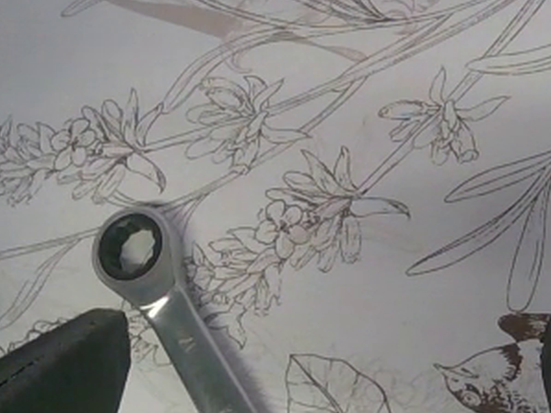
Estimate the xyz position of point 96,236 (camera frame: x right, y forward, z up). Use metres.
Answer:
(-0.066, 0.278, -0.012)

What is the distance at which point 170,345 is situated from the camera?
0.845 ft

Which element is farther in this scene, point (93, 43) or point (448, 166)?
point (93, 43)

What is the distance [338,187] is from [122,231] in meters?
0.083

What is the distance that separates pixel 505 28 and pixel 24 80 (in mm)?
205

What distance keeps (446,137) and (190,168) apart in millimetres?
99

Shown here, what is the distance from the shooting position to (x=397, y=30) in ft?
0.924

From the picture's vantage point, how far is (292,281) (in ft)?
0.849

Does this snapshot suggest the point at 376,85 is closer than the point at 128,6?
Yes

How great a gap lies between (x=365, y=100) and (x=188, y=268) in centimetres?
9.2

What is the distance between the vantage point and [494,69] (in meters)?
0.263

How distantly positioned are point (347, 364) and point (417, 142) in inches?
3.30

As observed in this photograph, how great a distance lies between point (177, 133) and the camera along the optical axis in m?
0.296

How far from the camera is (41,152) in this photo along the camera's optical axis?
0.313 metres

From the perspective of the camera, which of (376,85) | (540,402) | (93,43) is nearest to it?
(540,402)

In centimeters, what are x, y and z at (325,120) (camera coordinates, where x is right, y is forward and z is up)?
(1.9, 27.7, 3.2)

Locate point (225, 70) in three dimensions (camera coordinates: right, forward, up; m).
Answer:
(-0.019, 0.299, 0.054)

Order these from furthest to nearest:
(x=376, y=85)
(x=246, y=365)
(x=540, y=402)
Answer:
(x=376, y=85) → (x=246, y=365) → (x=540, y=402)

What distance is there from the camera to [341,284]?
25.3 cm

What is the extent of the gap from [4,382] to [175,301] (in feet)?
0.513

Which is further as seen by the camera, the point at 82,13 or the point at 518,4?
the point at 82,13

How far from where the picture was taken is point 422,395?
23.1cm

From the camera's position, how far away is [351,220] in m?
0.260
